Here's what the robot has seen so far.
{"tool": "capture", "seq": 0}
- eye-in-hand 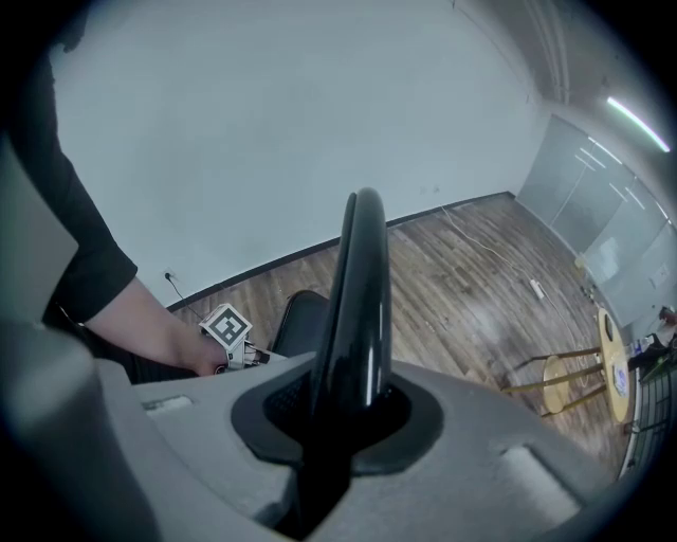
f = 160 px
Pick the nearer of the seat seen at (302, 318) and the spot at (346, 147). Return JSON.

{"estimate": "seat seen at (302, 318)"}

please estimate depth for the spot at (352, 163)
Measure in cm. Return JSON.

{"estimate_cm": 92.5}

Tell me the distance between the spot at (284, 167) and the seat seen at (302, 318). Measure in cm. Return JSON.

{"estimate_cm": 82.7}

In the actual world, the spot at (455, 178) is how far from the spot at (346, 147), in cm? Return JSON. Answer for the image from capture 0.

{"estimate_cm": 145.1}

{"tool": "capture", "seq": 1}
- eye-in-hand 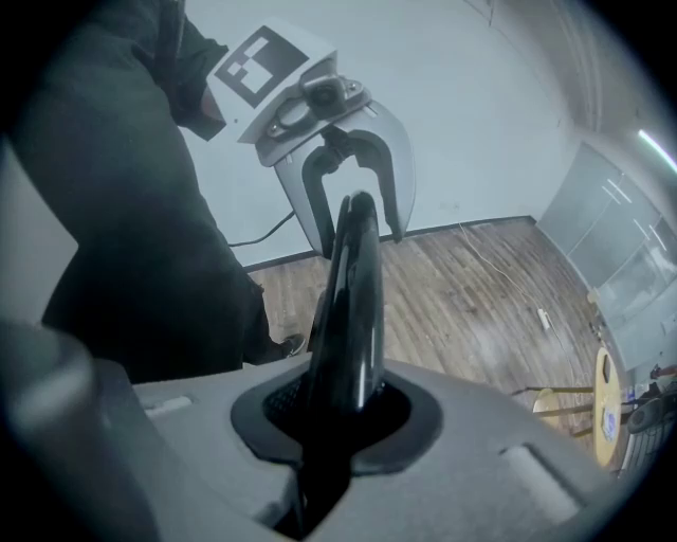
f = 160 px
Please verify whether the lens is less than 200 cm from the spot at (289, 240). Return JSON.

{"estimate": true}

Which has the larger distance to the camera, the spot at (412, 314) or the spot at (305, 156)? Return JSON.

{"estimate": "spot at (412, 314)"}

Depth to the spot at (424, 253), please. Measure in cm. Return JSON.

{"estimate_cm": 143.5}

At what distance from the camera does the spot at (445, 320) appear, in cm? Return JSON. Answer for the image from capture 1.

{"estimate_cm": 103.7}

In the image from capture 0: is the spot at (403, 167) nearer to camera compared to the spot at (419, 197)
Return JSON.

{"estimate": true}

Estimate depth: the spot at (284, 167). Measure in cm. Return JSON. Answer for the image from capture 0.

{"estimate_cm": 76.8}

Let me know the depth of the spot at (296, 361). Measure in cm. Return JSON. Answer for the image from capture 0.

{"estimate_cm": 8.6}

